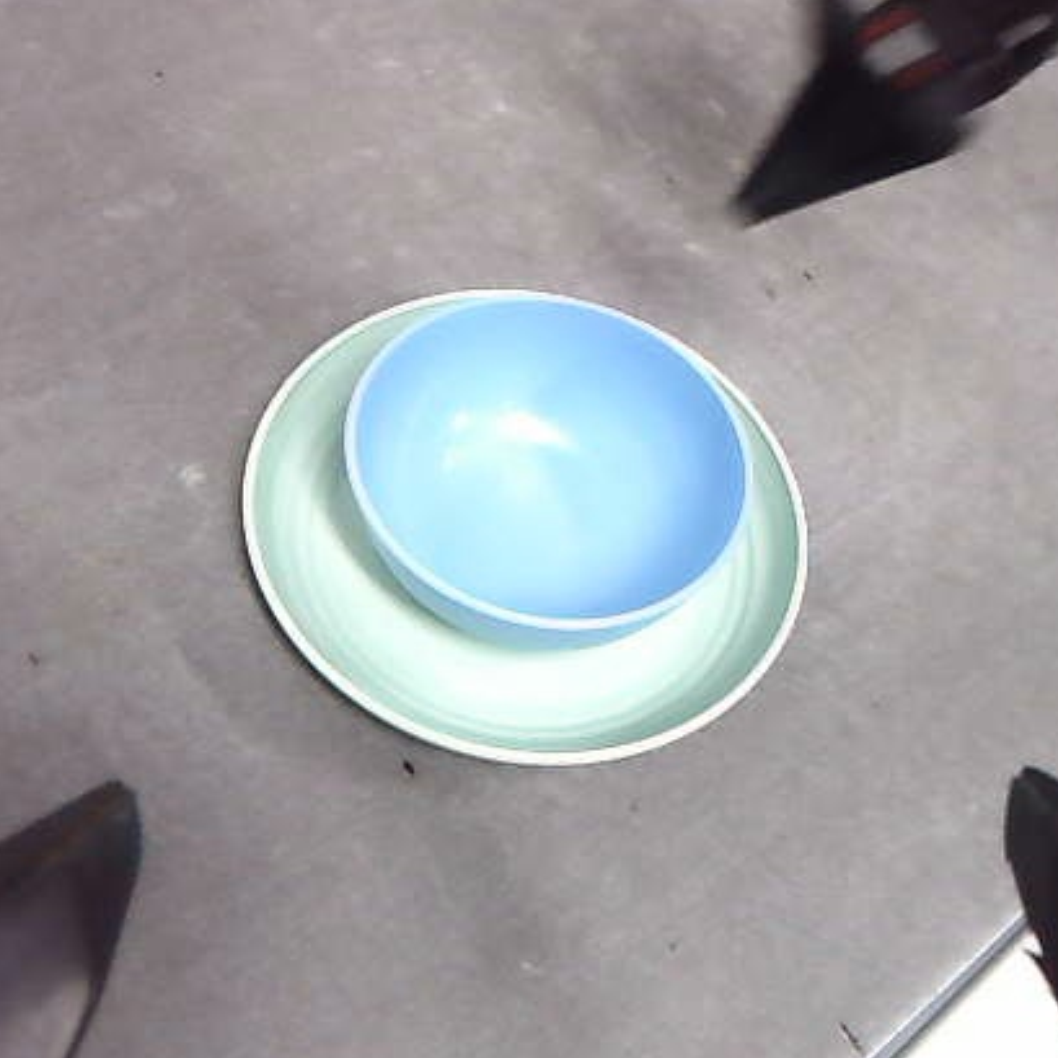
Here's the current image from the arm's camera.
What's the distance to the bowl seen at x=547, y=464 from the camera position? about 44.7 cm
Checking: how far is the plate seen at x=505, y=704 from my camera right now? about 39.0 cm
What would you say the width of the bowl seen at x=547, y=464 is? about 13.8 cm
how far apart the plate seen at x=505, y=704 and the bowl seen at x=547, y=464 about 10.2 cm
